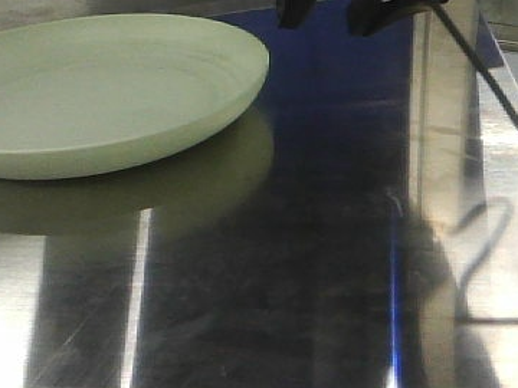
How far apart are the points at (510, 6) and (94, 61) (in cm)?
46.6
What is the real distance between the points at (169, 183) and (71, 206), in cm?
5.1
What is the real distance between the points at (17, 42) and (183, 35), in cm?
11.8
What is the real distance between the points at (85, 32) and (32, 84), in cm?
6.4
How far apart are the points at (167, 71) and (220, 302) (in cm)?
25.4
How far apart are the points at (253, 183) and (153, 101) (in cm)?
9.0
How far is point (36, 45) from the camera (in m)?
0.521
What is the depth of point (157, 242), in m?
0.372
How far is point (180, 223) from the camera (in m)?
0.381
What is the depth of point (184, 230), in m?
0.382
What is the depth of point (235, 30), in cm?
50.8
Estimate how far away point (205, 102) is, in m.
0.455
